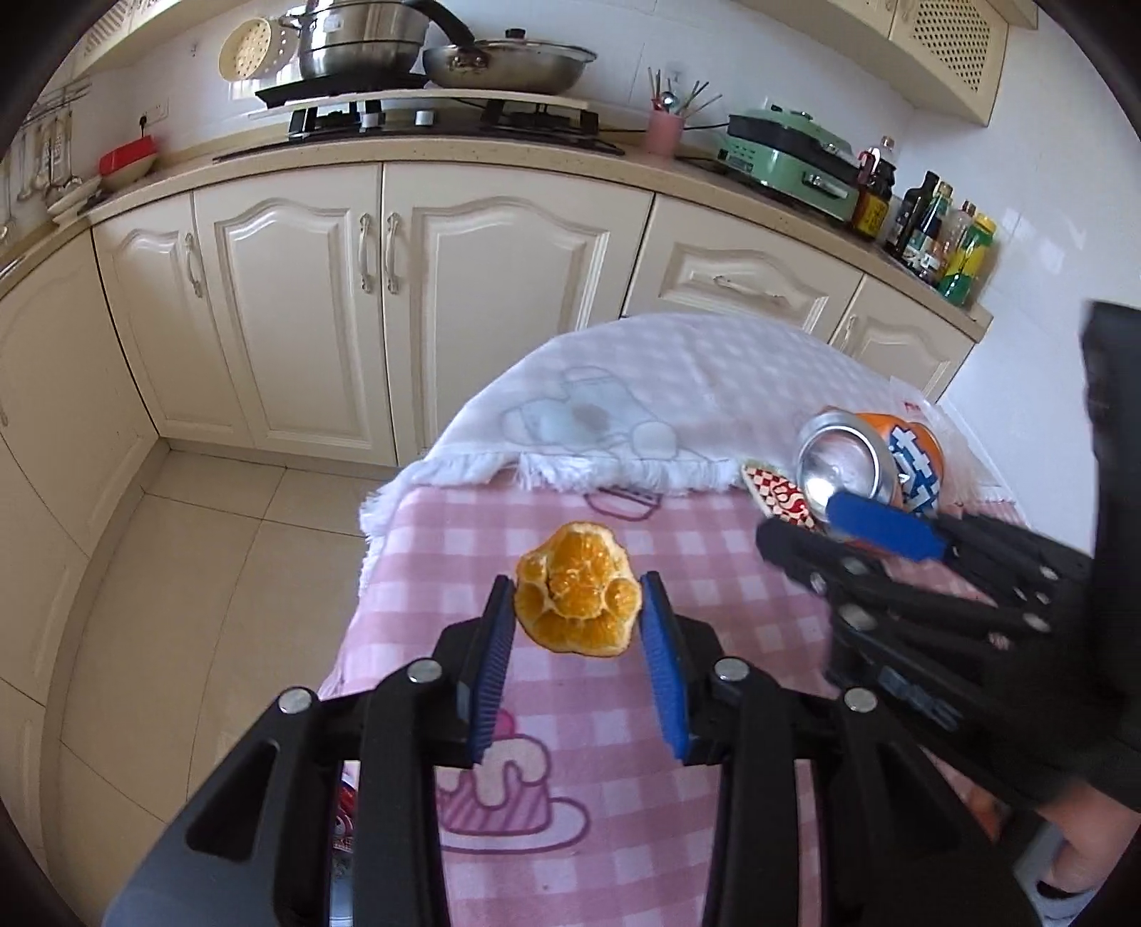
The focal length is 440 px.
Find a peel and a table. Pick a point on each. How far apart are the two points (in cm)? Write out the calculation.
Peel: pixel (577, 600), depth ≈ 11.7 cm
Table: pixel (614, 720), depth ≈ 12.4 cm
Gap across the image ≈ 4.5 cm
Depth gap = 12.4 - 11.7 = 0.7 cm
Distance = sqrt(gap across the image^2 + depth gap^2) = sqrt(4.5^2 + 0.7^2) = 4.6 cm
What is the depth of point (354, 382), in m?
0.765
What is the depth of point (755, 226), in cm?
54.7
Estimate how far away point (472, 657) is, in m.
0.084
